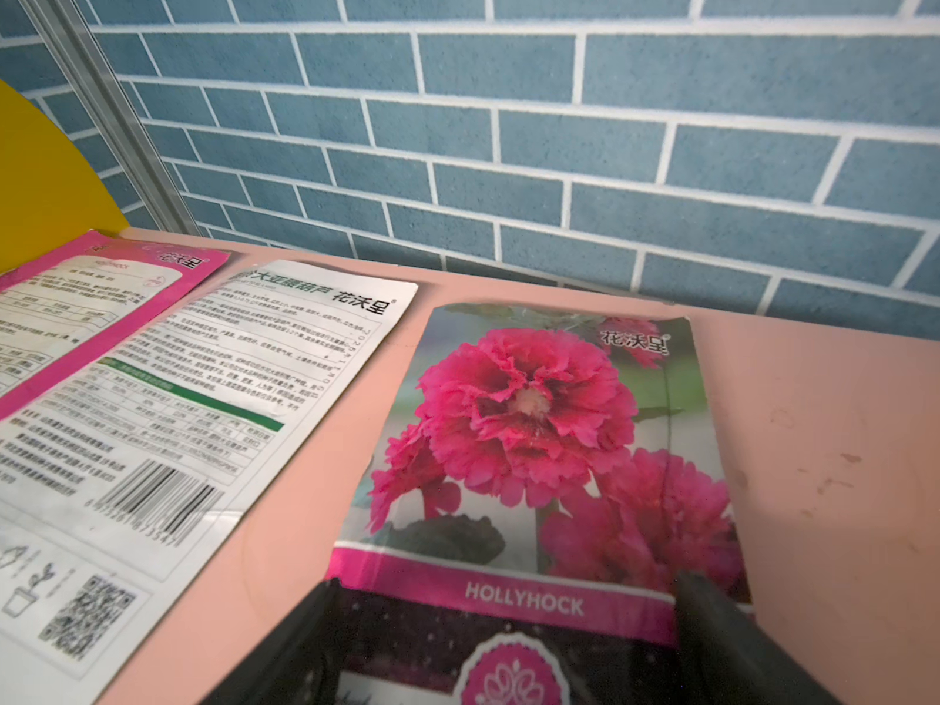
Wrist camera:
How much approach distance remains between the fingertips and the hollyhock seed bag at <527, 415>? Reply in plain English.
Answer: Measured along the approach axis, the fingertips are short of the hollyhock seed bag at <527, 415> by 5.0 centimetres.
how far to strafe and how far to raise or lower to aim at the hollyhock seed bag at <527, 415>
Reply in plain English.
Answer: In the plane at right angles to the fingers, the tool must move to align with the hollyhock seed bag at <527, 415> by 0.9 centimetres to the right and 1.4 centimetres up.
